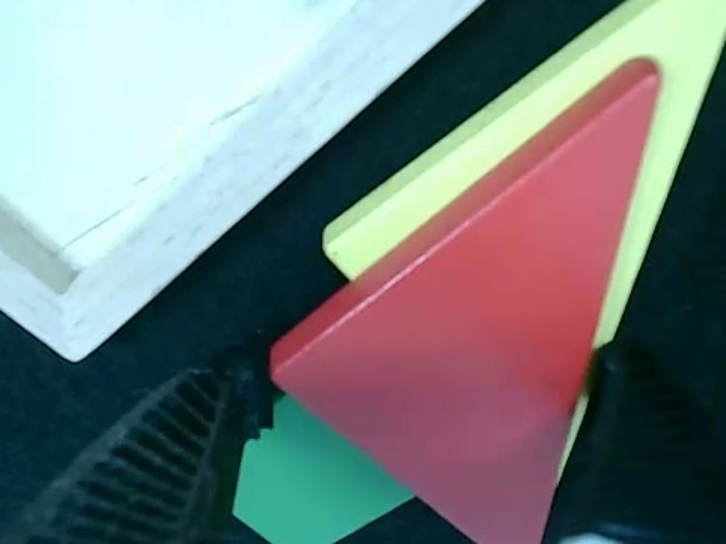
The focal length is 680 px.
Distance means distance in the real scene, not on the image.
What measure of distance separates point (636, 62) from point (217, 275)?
7.6cm

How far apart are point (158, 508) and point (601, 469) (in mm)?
58

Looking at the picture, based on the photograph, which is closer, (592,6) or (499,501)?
(592,6)

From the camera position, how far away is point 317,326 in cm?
11.7

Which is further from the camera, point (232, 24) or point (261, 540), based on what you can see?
point (261, 540)

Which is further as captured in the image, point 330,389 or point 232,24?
point 330,389

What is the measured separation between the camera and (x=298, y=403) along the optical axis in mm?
121

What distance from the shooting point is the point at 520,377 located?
123mm

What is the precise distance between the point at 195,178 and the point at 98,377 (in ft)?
0.169

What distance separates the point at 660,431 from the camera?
3.90 inches

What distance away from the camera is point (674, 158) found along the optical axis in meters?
0.109

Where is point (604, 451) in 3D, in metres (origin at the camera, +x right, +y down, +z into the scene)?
(0.033, 0.024, 0.096)

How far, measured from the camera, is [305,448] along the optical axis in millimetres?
135

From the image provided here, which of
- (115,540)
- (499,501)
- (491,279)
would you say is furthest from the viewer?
(499,501)

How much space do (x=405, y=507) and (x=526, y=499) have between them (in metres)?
0.027

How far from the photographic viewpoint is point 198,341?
130mm

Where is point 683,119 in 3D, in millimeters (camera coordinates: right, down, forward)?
(48, -23, 106)

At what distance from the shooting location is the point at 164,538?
84 mm

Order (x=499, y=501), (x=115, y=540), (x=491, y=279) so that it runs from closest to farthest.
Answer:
(x=115, y=540) → (x=491, y=279) → (x=499, y=501)

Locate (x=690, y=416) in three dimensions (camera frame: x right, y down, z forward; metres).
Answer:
(0.047, 0.021, 0.102)

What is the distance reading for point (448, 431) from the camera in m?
0.127

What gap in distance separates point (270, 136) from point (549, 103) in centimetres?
4.2

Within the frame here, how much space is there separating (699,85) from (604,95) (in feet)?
0.050
